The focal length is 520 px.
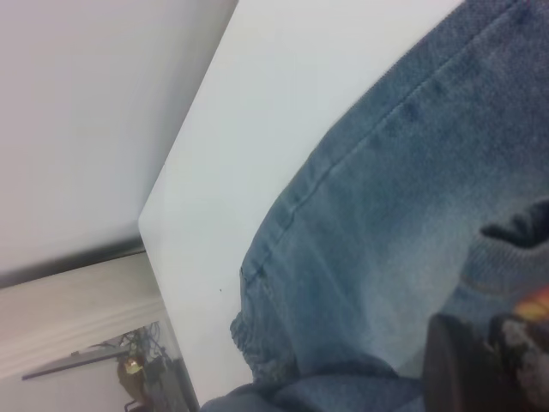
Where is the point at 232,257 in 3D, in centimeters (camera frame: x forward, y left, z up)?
(52.1, 3.8, -4.7)

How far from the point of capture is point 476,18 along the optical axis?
0.654 ft

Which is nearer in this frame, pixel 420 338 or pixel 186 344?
pixel 420 338

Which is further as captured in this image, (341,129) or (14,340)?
(14,340)

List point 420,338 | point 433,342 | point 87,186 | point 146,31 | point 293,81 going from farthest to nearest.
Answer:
1. point 87,186
2. point 146,31
3. point 293,81
4. point 420,338
5. point 433,342

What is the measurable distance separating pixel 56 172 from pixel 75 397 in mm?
2175

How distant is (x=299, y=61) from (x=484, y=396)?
25.1cm

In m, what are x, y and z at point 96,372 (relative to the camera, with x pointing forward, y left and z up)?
(2.498, 0.822, -0.768)

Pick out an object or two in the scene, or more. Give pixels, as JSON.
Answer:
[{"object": "faded denim", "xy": [403, 222]}]

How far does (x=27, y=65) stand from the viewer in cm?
40.5

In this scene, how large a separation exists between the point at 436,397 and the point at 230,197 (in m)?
0.376

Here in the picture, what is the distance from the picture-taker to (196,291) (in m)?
0.687

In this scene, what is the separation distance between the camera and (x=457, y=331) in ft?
0.371

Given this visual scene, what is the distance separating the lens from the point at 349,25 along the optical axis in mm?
259

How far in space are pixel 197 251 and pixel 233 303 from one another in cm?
9.8

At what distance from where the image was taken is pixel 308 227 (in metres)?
0.345

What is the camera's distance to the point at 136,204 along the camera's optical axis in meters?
0.799

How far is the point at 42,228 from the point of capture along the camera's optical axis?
0.743 meters
